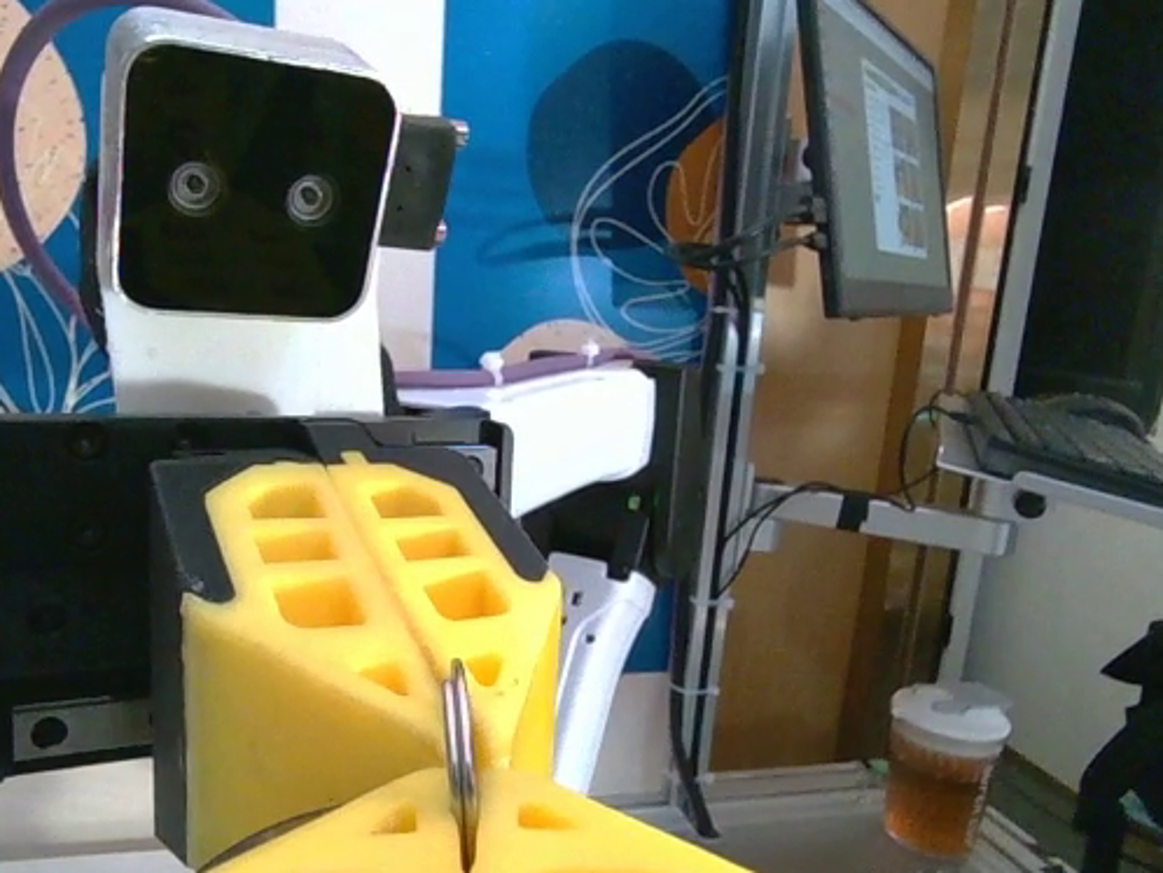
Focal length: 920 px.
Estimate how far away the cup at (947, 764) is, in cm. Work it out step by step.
Real span: about 14.7 cm
Endpoints: (940, 857), (954, 685)
Span in the image = sqrt((954 - 940)^2 + (857 - 685)^2) = 173 px
Distance = focal length * real span / span in the image = 920 * 14.7 / 173 = 78.2 cm
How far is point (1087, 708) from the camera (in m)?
2.152
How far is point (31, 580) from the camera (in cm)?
14.7
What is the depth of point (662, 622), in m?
0.819
